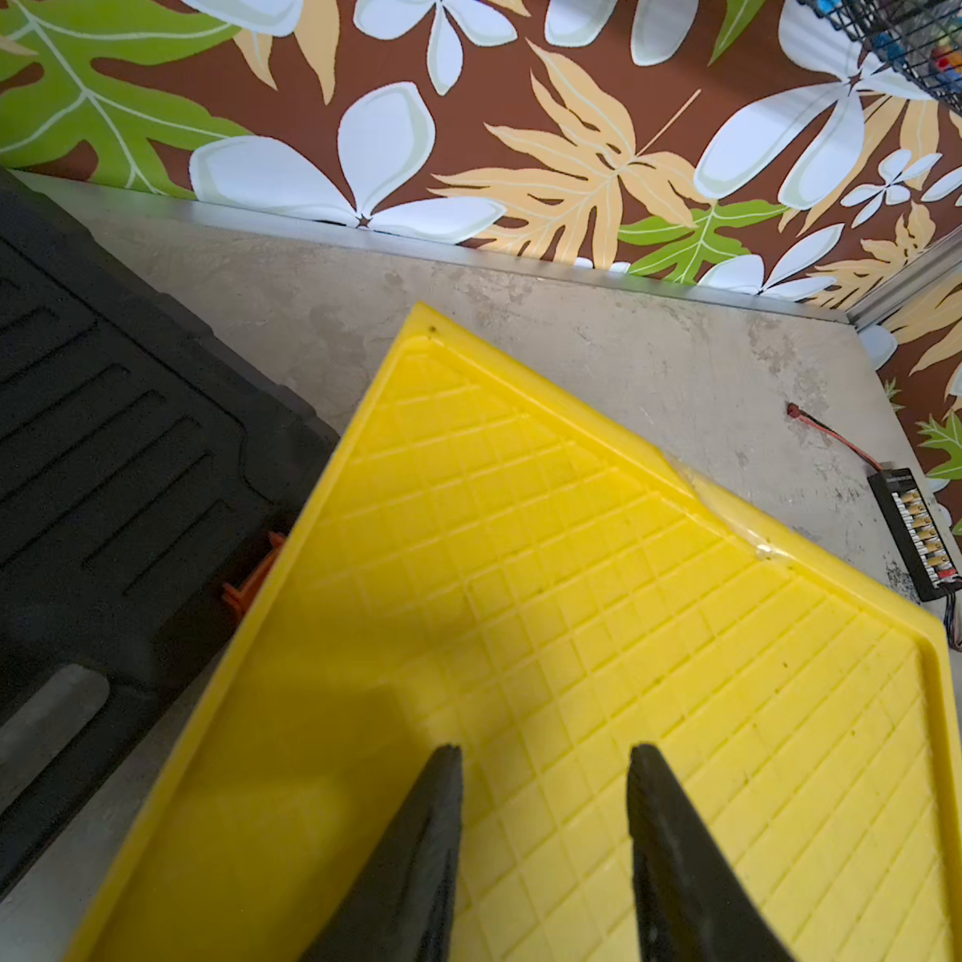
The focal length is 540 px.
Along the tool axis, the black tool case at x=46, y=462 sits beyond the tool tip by 120mm.
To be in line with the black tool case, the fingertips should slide 191mm to the left.
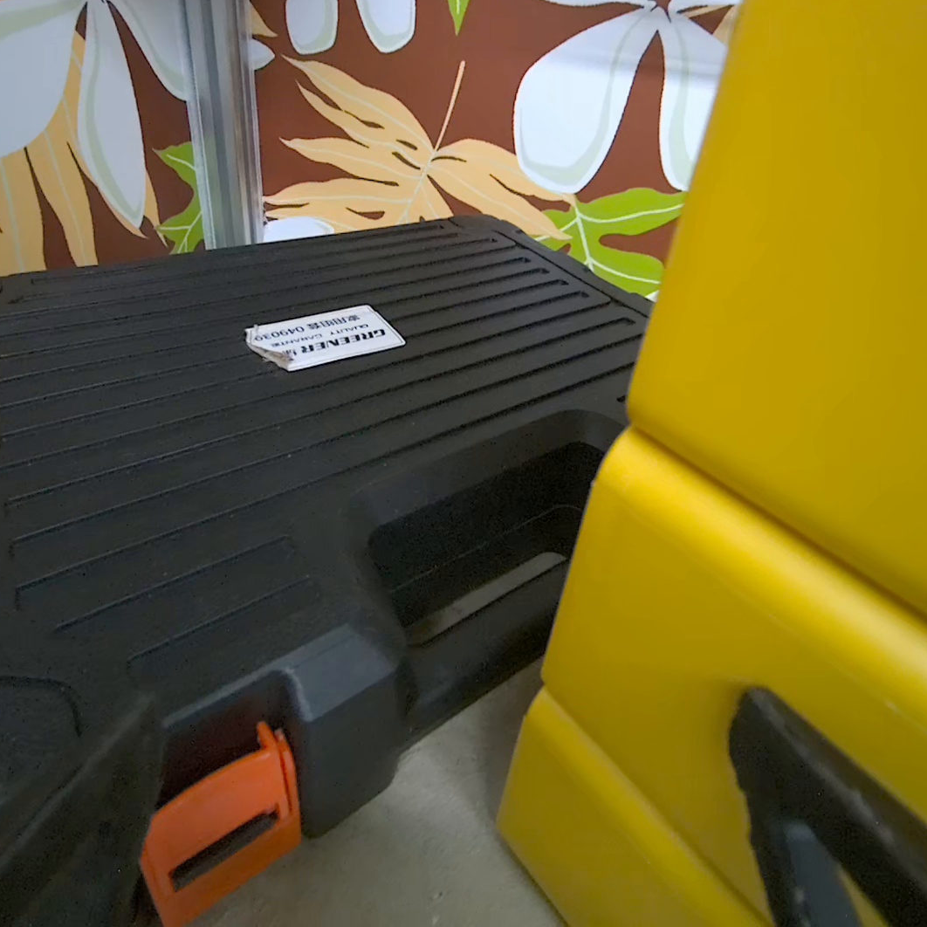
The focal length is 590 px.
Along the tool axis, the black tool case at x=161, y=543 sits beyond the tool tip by 68mm.
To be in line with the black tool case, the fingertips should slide 84mm to the left.
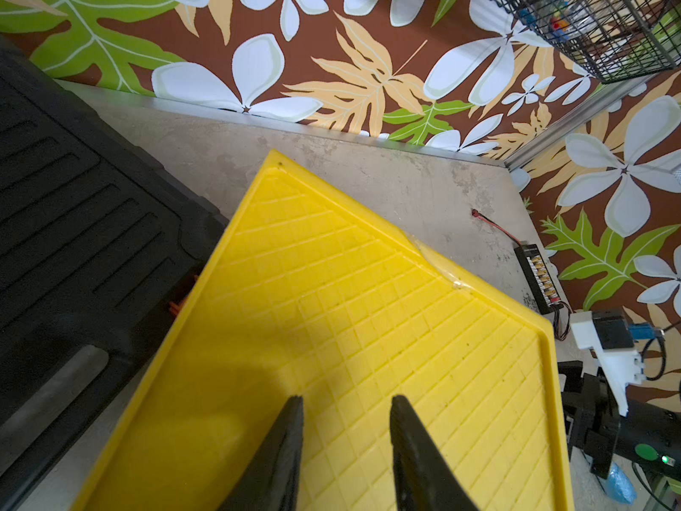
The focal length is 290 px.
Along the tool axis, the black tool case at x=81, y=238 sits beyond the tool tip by 121mm.
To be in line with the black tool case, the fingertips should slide 190mm to the left.
